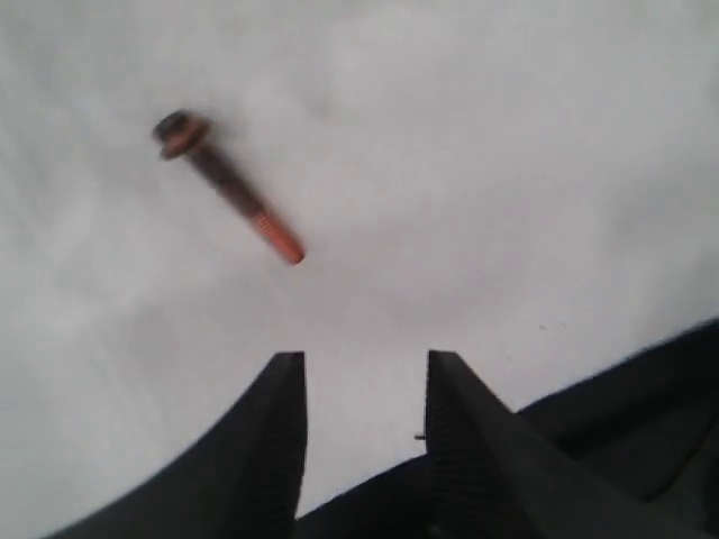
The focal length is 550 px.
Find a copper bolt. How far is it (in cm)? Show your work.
Position in the image: (226, 185)
Opposite edges: (163, 119), (294, 230)
Size in pixels = sqrt((294 - 163)^2 + (230 - 119)^2) = 172 px
Physical size: about 6.4 cm
Depth = focal length * physical size / size in pixels = 550 * 6.4 / 172 = 20.5 cm
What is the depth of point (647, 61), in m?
0.26
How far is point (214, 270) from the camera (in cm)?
21.5
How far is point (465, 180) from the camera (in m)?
0.24
